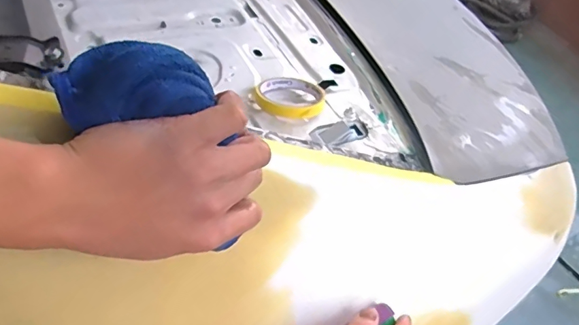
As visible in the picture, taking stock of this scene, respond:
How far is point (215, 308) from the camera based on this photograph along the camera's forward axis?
0.39 metres

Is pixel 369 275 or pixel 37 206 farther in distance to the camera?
pixel 369 275

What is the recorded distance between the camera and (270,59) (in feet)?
2.20

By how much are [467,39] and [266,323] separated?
2.210 feet

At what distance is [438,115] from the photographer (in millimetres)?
660

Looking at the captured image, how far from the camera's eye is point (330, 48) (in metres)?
0.72

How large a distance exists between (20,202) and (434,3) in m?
0.90

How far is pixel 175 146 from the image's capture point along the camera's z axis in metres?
0.25

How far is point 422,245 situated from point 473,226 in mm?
93

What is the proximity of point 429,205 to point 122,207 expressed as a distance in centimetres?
38.2

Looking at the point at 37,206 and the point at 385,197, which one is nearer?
the point at 37,206

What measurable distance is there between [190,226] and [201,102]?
0.07 meters

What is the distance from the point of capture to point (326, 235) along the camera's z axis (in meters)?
0.44

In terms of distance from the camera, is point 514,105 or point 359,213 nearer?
point 359,213

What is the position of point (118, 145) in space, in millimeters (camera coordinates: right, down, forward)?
(-90, -9, 249)

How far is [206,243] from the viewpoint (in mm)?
287

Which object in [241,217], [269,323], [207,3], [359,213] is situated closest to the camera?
[241,217]

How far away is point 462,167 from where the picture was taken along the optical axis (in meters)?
0.61

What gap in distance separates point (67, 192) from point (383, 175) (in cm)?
33.4

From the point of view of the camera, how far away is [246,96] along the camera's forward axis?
600 mm

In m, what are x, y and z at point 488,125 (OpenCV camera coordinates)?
(0.293, -0.055, 0.705)

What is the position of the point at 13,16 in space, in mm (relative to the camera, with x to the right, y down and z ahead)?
(-488, -258, 837)

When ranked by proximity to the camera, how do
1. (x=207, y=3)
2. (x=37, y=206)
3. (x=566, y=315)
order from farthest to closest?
(x=566, y=315), (x=207, y=3), (x=37, y=206)
